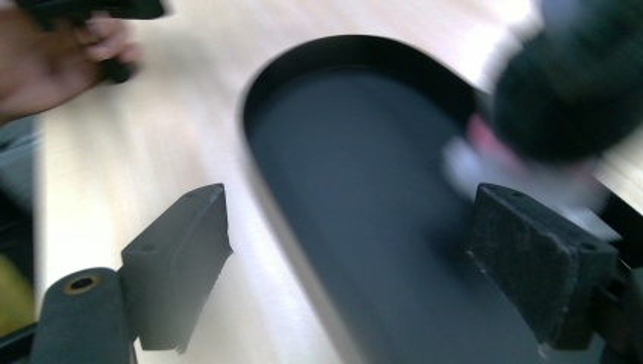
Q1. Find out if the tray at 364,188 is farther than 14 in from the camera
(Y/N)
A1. N

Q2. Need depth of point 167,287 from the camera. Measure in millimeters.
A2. about 66 mm

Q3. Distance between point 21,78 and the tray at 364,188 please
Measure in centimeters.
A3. about 26.9 cm

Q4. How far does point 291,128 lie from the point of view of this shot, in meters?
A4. about 0.247 m

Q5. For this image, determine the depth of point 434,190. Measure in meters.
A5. about 0.211 m

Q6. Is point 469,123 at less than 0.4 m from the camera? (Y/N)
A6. Y

